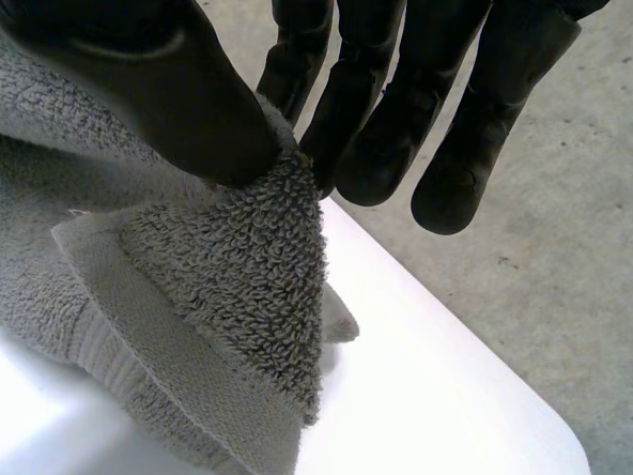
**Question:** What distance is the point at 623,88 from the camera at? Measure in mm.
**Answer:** approximately 485 millimetres

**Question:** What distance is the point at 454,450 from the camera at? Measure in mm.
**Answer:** approximately 386 millimetres

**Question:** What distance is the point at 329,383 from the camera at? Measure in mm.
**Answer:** approximately 358 millimetres

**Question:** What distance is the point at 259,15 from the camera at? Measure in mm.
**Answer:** approximately 659 millimetres

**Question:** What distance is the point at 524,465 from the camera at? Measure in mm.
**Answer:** approximately 436 millimetres

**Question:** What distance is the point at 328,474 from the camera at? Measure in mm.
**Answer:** approximately 293 millimetres

